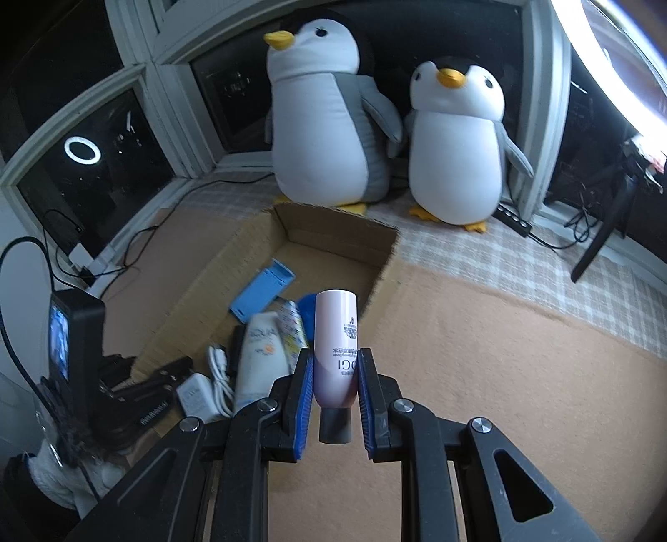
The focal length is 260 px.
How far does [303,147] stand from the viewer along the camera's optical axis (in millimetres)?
282

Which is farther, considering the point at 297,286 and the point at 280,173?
the point at 280,173

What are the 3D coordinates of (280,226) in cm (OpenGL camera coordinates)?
(-6.7, 8.0, -31.3)

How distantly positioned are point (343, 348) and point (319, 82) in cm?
28.4

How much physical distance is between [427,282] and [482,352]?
0.307ft

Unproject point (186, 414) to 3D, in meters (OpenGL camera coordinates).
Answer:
(-0.135, -0.114, -0.188)

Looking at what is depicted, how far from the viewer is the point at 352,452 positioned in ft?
0.59

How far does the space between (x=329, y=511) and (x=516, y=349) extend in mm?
220

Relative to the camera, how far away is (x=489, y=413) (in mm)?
172

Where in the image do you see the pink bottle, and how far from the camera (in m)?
[336, 346], 0.109 m

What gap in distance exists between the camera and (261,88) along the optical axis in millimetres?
372

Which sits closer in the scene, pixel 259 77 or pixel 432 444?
pixel 432 444

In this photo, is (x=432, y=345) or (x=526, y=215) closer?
(x=432, y=345)

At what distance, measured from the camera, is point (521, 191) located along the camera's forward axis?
277 millimetres

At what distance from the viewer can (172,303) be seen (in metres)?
0.32

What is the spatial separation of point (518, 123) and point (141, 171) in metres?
0.77

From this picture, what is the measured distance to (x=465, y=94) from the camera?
17.3 cm

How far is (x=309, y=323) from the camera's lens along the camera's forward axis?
22.7 centimetres
